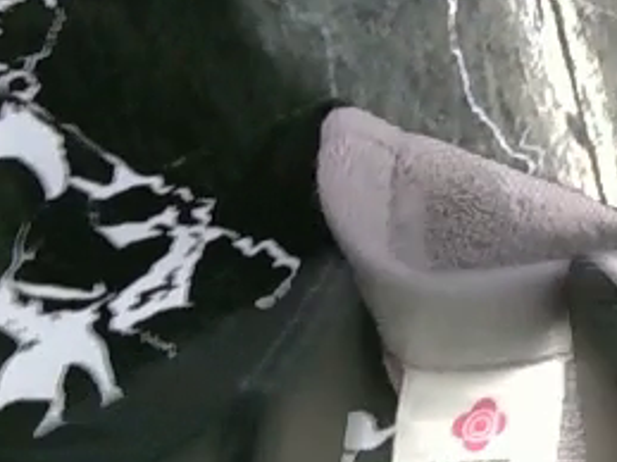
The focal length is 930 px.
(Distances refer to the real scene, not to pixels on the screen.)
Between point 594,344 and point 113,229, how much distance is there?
76 mm

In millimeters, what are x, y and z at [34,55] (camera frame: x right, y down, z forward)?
(-38, -25, 136)

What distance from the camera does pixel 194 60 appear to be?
143 millimetres

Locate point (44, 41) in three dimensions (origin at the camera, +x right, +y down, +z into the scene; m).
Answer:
(-0.036, -0.027, 0.136)

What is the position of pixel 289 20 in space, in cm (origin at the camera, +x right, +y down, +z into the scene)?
(-0.3, -3.3, 14.5)

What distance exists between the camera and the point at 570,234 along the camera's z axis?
165 millimetres

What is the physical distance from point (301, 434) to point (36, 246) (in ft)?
0.209

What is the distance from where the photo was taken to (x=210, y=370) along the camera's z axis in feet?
0.316

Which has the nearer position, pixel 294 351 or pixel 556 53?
pixel 294 351

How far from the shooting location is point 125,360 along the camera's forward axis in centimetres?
15.3

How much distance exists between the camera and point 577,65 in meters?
0.161

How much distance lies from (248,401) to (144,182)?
0.215 ft

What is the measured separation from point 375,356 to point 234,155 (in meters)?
0.040

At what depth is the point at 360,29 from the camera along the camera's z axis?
0.148 metres

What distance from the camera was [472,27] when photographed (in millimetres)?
154

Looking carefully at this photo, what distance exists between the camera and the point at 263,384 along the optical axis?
0.092 meters

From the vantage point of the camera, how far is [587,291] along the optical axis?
4.70 inches

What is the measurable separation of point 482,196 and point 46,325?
7.1 centimetres

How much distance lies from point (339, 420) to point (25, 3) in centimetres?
7.1
